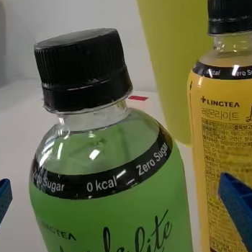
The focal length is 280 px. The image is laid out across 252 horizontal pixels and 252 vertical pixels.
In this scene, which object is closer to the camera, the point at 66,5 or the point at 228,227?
the point at 228,227

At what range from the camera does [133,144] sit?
97mm

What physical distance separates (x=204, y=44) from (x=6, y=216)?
0.995 ft

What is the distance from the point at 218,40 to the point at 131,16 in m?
0.43

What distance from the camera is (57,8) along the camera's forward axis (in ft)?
2.20

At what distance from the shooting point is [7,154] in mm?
474

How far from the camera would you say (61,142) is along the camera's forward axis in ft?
0.33

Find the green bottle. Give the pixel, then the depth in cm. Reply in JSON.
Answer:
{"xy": [113, 210], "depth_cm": 9.1}

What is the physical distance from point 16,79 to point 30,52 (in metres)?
0.16

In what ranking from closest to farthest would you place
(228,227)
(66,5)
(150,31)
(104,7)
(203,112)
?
(203,112), (228,227), (150,31), (104,7), (66,5)

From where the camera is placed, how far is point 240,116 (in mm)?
160

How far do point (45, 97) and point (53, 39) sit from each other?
22 mm

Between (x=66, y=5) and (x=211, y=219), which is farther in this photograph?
(x=66, y=5)

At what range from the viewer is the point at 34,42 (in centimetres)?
79.0

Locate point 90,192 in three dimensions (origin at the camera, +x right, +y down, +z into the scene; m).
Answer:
(-0.011, 0.021, 0.091)

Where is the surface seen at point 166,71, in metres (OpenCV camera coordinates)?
(0.054, -0.073, 0.370)

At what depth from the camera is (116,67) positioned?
0.303 ft

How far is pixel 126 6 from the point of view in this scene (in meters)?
0.56
